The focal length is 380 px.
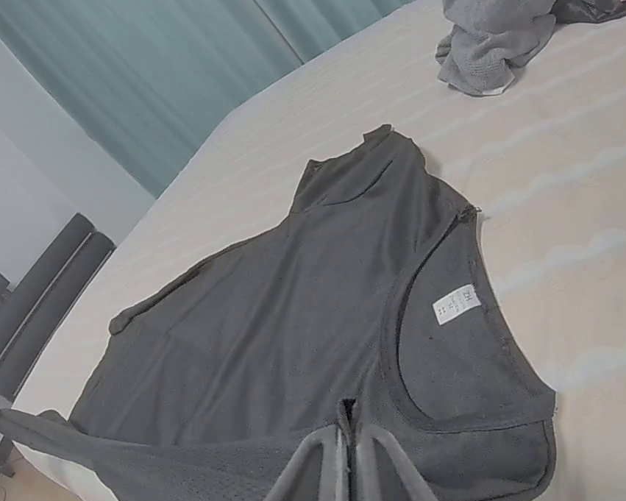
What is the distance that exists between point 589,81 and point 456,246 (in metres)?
0.233

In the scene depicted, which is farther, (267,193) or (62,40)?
(62,40)

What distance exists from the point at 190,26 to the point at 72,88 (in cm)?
109.8

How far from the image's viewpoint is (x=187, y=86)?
2.060m

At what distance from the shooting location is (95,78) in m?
2.170

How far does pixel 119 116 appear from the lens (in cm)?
237.0

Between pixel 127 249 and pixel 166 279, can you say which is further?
pixel 127 249

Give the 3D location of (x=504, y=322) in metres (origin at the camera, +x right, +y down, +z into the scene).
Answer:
(0.118, 0.045, 0.217)

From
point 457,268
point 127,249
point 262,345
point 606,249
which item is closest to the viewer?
point 606,249

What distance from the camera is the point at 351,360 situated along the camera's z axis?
0.268 m

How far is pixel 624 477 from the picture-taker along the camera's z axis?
122 mm

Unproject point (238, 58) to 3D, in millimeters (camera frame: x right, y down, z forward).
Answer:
(-397, -993, 1838)

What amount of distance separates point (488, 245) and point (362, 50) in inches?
36.24

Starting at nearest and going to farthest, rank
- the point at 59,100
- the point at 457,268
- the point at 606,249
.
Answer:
the point at 606,249 < the point at 457,268 < the point at 59,100

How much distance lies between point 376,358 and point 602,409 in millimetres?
144

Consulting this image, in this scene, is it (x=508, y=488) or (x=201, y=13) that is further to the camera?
(x=201, y=13)

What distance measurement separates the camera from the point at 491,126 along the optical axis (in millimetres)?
355

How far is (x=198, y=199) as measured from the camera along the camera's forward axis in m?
0.886

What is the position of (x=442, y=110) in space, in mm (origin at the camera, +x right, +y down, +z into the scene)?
(160, -174, 440)

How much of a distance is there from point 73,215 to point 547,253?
275.2cm

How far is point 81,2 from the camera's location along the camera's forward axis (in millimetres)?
1764

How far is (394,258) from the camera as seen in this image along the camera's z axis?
31.0cm

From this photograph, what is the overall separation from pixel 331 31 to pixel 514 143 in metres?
1.579
